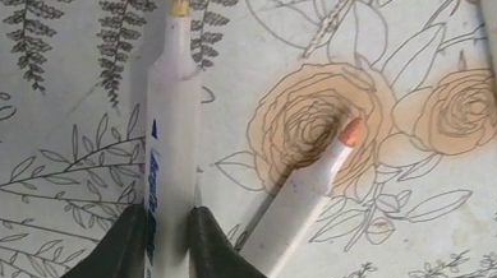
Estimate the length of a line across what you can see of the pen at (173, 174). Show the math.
Real size: about 1.2 cm
Opposite edges: (146, 174), (194, 175)
Size in pixels = sqrt((194 - 146)^2 + (175 - 174)^2) = 48 px
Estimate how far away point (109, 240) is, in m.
0.115
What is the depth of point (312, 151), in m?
0.148
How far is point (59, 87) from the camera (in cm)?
13.0
